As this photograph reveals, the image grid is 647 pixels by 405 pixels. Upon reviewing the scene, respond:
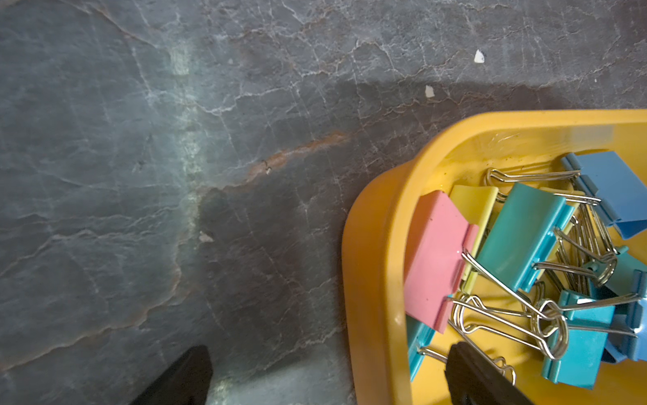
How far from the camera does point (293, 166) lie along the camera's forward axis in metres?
0.139

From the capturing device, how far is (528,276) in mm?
155

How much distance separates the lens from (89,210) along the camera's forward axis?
0.112m

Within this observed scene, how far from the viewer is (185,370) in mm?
81

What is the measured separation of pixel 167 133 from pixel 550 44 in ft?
0.867

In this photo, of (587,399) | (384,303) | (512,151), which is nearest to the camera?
(384,303)

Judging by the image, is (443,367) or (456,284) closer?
(456,284)

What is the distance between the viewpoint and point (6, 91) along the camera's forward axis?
105mm

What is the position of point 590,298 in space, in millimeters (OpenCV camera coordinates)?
(163, 54, 164)

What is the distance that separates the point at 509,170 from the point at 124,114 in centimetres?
21.5

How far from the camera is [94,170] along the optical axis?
0.113 meters

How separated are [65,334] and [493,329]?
0.706ft

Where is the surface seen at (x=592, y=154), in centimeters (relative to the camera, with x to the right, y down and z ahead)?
(18.1, -3.0, 18.0)

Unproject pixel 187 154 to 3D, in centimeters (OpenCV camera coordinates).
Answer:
(-6.0, -2.0, 12.4)

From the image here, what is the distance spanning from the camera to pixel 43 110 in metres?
0.108

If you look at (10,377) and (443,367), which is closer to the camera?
(10,377)

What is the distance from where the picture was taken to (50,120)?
4.28 inches

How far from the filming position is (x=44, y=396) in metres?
0.106

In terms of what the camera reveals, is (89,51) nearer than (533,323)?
Yes

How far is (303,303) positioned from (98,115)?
4.61 inches

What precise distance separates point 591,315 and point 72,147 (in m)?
0.279

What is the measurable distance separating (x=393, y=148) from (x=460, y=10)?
101 mm

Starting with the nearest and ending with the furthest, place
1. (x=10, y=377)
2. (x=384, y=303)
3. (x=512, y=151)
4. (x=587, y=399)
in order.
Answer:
(x=384, y=303), (x=10, y=377), (x=512, y=151), (x=587, y=399)
